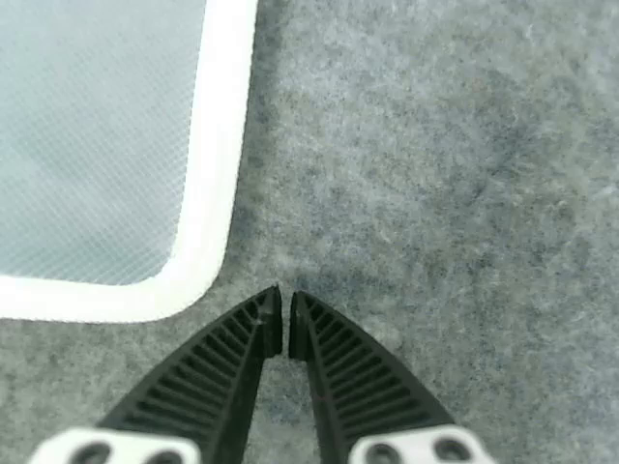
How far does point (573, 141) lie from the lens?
0.497ft

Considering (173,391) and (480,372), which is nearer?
(173,391)

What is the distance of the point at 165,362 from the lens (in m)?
0.096

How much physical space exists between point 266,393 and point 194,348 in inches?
1.64

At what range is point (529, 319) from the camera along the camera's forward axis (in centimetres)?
14.4

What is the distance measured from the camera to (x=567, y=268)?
5.78 inches

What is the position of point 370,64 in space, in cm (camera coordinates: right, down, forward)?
(1.8, -5.7, 14.8)

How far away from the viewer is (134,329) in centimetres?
13.3

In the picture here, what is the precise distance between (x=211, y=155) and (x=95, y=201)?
4.1 cm

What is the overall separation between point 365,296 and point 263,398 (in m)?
0.045

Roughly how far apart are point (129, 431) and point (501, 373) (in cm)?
11.3

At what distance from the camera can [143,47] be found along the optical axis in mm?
141

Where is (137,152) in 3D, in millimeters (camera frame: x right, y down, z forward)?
(-57, -25, 138)

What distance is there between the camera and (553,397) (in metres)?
0.142

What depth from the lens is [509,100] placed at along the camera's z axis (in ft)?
0.496

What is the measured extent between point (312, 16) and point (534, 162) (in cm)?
9.0

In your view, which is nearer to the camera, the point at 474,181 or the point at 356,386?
the point at 356,386

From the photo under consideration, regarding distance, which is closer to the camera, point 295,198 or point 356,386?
point 356,386

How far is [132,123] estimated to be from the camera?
0.139m

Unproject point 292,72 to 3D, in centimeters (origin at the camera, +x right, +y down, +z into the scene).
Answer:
(-0.9, -5.4, 14.6)

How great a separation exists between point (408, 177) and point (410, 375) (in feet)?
0.237
